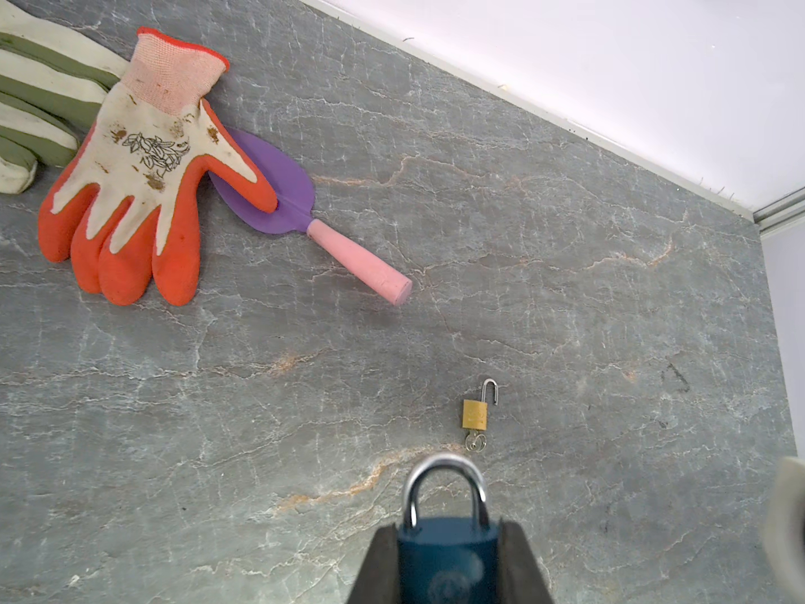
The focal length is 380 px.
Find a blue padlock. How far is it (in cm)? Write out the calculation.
Pixel: (447, 580)
Edges: (399, 549), (496, 549)
Apparent span = 496 - 399 = 97 px
Real span: about 2.1 cm
Distance from the camera = focal length * real span / apparent span = 380 * 2.1 / 97 = 8.2 cm
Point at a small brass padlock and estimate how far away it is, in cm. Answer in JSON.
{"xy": [475, 414], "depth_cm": 35.4}
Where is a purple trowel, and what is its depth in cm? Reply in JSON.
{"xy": [354, 258], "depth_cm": 32.9}
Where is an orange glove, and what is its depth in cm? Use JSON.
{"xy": [137, 175], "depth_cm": 28.6}
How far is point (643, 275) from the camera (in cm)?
50.4
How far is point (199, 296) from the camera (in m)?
0.301
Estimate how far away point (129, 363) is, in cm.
27.4
